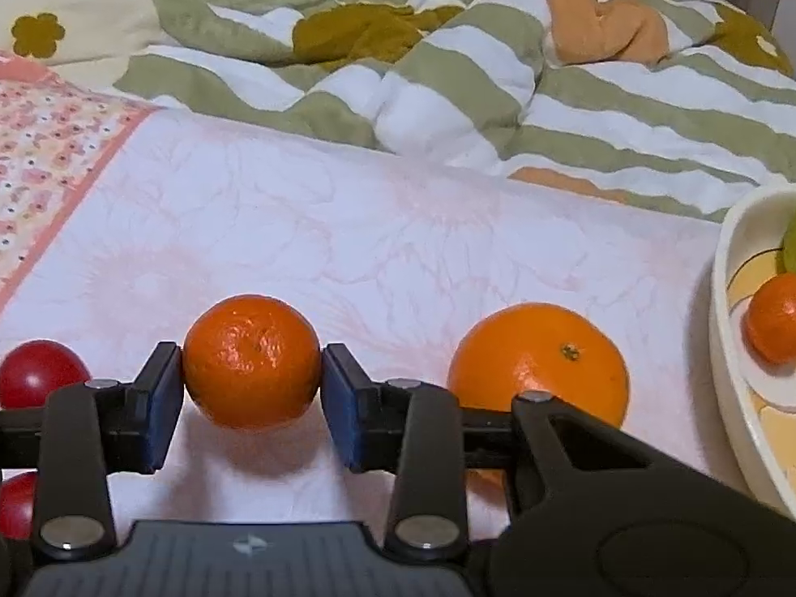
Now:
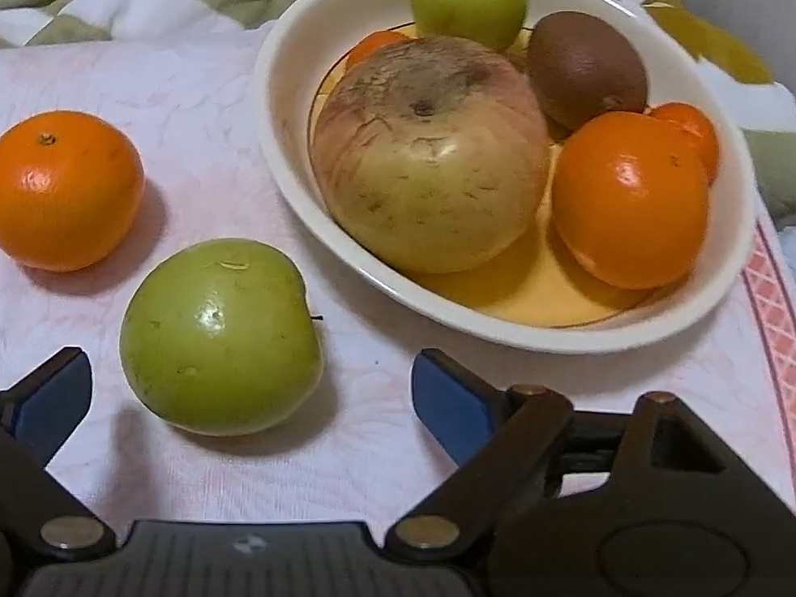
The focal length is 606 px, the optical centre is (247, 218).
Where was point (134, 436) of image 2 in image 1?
out of view
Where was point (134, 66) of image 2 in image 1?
[541, 232]
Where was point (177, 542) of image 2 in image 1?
on the gripper
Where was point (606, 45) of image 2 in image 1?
out of view
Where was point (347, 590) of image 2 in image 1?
on the gripper
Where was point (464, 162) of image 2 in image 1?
out of view
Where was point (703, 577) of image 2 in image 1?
on the gripper
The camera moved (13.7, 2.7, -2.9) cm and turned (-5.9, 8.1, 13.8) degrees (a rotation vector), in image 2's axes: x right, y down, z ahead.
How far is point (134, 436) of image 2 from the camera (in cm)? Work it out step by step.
Match in image 1: out of view, so can't triangulate
Estimated depth: about 17.3 cm
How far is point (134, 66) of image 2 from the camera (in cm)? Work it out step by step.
Match in image 1: (541, 232)
Lens distortion: too large to triangulate
Estimated depth: about 27.5 cm
